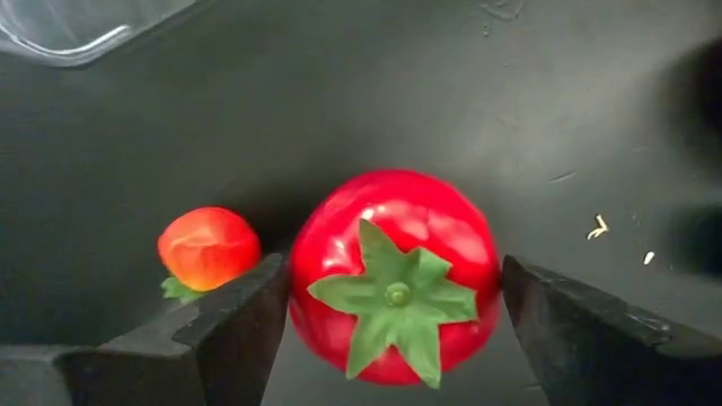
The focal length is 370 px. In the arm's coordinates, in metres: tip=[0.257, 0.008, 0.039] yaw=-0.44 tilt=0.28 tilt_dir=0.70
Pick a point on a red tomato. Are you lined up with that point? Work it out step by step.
Red tomato: at (394, 276)
Going straight down, the gripper lands at: (398, 270)
Offset right in the image ~ -0.004 m
Offset up in the image ~ 0.002 m
Image right, in the arm's axes = (cos(yaw), sin(yaw)) = (cos(-0.44), sin(-0.44)) = (0.905, -0.426)
Image up, in the arm's axes = (-sin(yaw), cos(yaw)) = (0.426, 0.905)
Move = offset right * image right + offset up * image up = -0.004 * (0.905, -0.426) + 0.002 * (0.426, 0.905) = (-0.003, 0.004) m
Goal = tip + move = (0.257, 0.008) + (-0.003, 0.004) = (0.254, 0.012) m
Length of the move = sqrt((-0.003)**2 + 0.004**2) = 0.005 m
Lined up (within 0.02 m)? 0.005 < 0.02, so yes
